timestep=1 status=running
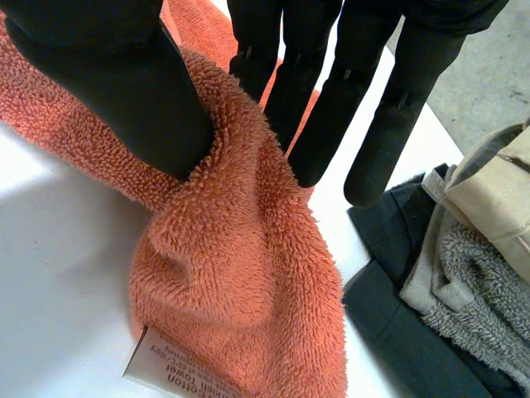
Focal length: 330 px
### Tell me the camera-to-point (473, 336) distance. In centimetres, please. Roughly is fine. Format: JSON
{"answer_cm": 20}

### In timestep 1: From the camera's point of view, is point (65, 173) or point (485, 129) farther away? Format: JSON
{"answer": "point (485, 129)"}

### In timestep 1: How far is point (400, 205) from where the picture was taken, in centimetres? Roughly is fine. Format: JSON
{"answer_cm": 25}

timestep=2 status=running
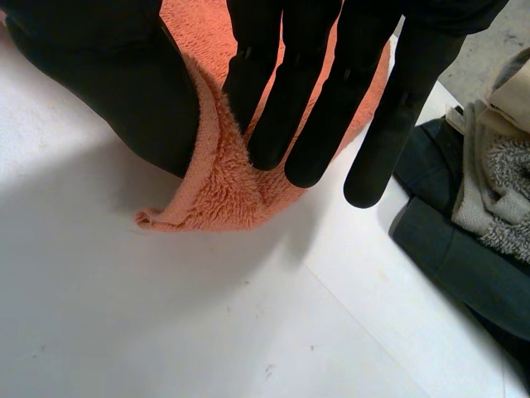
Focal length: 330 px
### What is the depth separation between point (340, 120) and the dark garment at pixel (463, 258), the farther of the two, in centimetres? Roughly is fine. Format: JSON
{"answer_cm": 7}

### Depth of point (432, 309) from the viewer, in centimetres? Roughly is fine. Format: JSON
{"answer_cm": 19}

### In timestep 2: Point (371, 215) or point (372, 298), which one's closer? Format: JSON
{"answer": "point (372, 298)"}

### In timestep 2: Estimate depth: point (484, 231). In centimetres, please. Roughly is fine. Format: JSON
{"answer_cm": 20}

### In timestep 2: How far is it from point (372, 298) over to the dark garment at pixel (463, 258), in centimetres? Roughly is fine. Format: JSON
{"answer_cm": 7}

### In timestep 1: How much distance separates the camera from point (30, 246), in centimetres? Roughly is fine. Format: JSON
{"answer_cm": 13}

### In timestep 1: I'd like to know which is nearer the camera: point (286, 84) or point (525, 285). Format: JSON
{"answer": "point (286, 84)"}

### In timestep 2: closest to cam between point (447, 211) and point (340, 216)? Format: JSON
{"answer": "point (340, 216)"}

